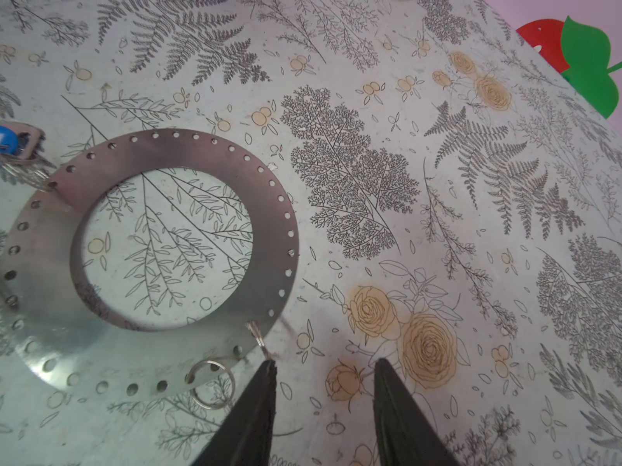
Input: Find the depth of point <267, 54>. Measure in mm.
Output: about 204 millimetres
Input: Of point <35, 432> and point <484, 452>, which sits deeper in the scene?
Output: point <484, 452>
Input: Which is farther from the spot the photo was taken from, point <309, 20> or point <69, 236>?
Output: point <309, 20>
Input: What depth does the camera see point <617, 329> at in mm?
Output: about 187 millimetres
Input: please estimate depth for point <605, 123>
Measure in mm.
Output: about 268 millimetres
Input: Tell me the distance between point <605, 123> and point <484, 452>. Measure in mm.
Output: about 346 millimetres
